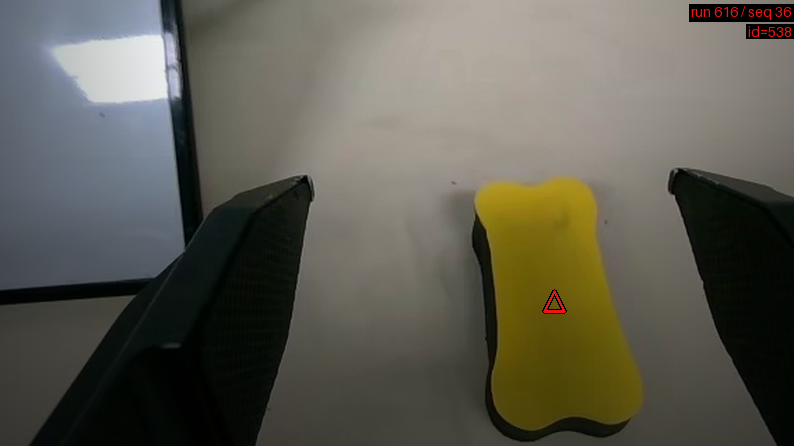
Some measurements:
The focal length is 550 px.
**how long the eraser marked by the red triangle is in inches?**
2.9 inches

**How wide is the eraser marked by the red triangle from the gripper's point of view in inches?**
1.5 inches

